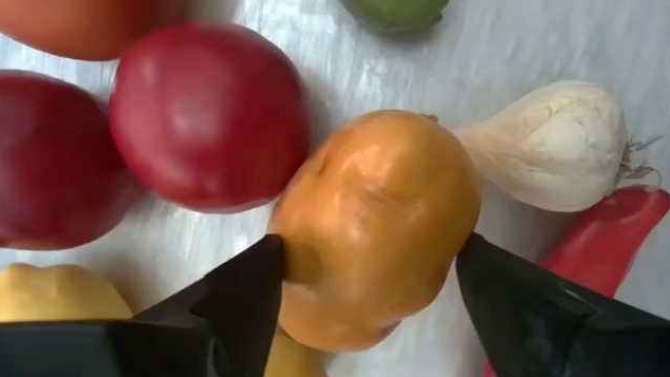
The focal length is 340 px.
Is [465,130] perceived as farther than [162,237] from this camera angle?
No

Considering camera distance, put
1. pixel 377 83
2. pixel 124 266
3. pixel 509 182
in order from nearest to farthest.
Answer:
pixel 509 182
pixel 377 83
pixel 124 266

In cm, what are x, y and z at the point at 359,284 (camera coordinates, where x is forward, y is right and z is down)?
(8.8, 0.6, 2.5)

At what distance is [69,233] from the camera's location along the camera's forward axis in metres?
0.121

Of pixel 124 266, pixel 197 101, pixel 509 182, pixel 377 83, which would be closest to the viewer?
pixel 197 101

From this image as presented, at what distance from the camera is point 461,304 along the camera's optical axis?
0.518 ft

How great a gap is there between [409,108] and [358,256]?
0.087 metres

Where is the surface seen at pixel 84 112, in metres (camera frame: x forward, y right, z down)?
(0.123, -0.090, -0.027)

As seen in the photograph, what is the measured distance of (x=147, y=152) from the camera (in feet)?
0.341

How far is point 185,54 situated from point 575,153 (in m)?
0.124

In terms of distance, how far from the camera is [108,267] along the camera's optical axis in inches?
6.77

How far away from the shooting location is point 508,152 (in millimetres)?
124

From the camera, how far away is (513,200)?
150mm

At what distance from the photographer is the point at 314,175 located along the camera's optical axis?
0.321ft

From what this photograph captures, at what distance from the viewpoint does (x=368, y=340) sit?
10.5cm

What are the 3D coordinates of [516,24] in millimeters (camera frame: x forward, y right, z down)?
(143, 76, -69)

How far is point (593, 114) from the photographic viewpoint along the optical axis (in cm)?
10.8

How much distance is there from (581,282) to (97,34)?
7.47 inches

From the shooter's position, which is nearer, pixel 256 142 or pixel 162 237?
pixel 256 142

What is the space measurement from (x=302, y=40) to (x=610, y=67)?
13.1 cm

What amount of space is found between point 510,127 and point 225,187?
0.101 metres

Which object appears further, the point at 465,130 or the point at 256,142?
the point at 465,130

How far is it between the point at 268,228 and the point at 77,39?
0.089 meters
